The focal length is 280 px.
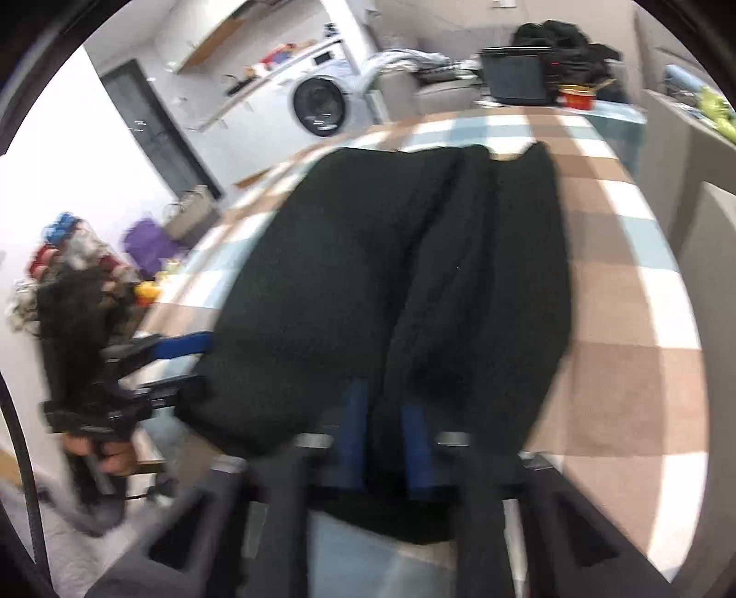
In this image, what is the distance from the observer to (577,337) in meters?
0.122

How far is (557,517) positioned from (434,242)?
6.38 inches

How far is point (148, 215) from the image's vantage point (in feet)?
3.714

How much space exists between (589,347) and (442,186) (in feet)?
0.531

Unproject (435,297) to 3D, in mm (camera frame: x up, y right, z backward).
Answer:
(11, 30, -150)

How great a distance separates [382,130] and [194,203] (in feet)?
4.107

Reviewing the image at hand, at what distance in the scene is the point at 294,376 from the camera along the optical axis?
15.9 centimetres

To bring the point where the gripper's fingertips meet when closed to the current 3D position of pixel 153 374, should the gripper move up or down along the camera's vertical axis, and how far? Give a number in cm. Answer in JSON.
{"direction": "down", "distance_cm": 3.0}

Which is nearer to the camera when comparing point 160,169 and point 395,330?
point 395,330

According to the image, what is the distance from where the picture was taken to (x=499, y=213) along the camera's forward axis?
0.178 m

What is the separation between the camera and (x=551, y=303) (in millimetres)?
132

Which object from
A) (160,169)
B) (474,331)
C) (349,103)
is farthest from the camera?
(160,169)

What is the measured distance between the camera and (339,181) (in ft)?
0.867

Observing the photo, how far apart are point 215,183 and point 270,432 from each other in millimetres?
3002

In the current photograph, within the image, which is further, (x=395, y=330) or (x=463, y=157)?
(x=463, y=157)

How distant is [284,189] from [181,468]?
0.454m

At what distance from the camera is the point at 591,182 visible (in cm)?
18.5

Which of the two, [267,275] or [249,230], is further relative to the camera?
[249,230]

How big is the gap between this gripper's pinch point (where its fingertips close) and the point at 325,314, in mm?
67

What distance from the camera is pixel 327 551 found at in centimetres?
10.1

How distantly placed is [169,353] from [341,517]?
222 mm

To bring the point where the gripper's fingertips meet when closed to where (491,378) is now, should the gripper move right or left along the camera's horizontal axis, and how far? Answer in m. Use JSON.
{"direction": "right", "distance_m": 0.052}

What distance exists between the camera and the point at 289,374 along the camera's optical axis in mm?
161

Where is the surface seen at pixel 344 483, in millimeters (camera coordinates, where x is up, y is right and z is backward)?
(-42, -9, -63)

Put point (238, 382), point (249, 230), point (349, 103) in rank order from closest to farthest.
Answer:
1. point (238, 382)
2. point (249, 230)
3. point (349, 103)

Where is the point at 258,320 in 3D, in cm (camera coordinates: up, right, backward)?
(-0.2, -8.8, -19.4)

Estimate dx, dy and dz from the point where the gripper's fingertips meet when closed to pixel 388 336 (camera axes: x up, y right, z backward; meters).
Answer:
(0.027, 0.004, -0.023)
